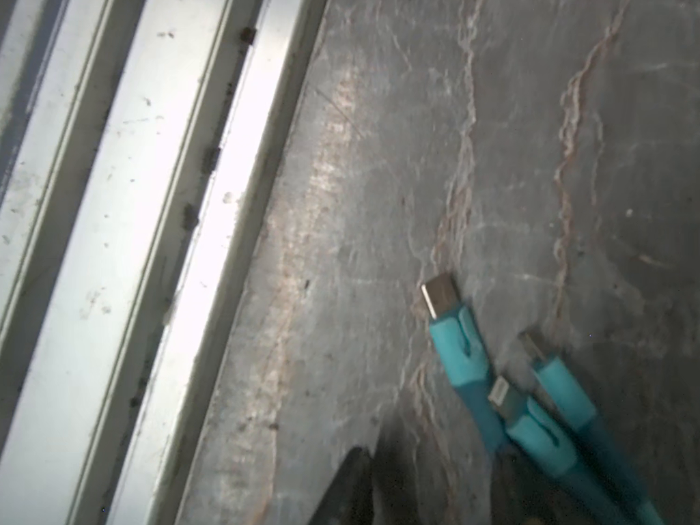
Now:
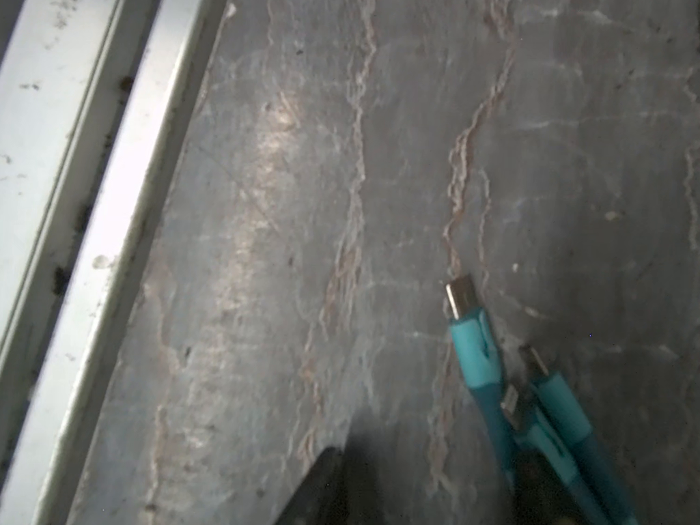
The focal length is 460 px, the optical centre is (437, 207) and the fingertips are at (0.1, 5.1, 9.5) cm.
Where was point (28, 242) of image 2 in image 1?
[165, 179]
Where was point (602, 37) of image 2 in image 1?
out of view
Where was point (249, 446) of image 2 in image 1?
[364, 376]
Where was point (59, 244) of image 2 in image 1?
[188, 183]
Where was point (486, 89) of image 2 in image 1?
[601, 30]
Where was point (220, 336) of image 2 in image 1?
[337, 271]
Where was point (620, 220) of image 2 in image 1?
out of view
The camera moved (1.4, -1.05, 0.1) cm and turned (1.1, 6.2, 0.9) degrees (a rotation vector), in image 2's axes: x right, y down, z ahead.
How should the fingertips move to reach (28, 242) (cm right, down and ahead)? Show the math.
Same point in image 1: (165, 179)
Lens distortion: small
Without the rotation = (165, 179) rotated by (-1.1, -6.2, -0.9) degrees = (93, 191)
Disparity in x = 93 - 28 = 65 px
Pixels from centre = 93 - 437 = -344 px
Depth = (focal length * move right - pixels from centre * move ahead) / disparity = (460 * 1.4 - (-344) * 0.1) / 65 = (644 - (-34.4)) / 65 = 678.4 / 65 = 10.4 cm
Right of the camera = (x - centre x) * depth / focal length = (28 - 437) * 10.4 / 460 = -9.2 cm
Down from the camera = (y - centre y) * depth / focal length = (242 - 207) * 10.4 / 460 = 0.8 cm
Offset = (right, down, depth) - fingertips = (-9.2, 0.8, 10.4) - (0.1, 5.1, 9.5) = (-9.3, -4.3, 0.9) cm
Between the fingers? no
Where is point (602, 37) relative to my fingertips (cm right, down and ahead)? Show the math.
Same point in image 1: out of view, so can't triangulate
Estimated depth ≈ 11.4 cm
Right of the camera ≈ 4.1 cm
Down from the camera ≈ -3.9 cm
Offset = (right, down, depth) - fingertips = (4.1, -3.9, 11.4) - (0.1, 5.1, 9.5) = (4.0, -9.0, 1.9) cm
Between the fingers? no
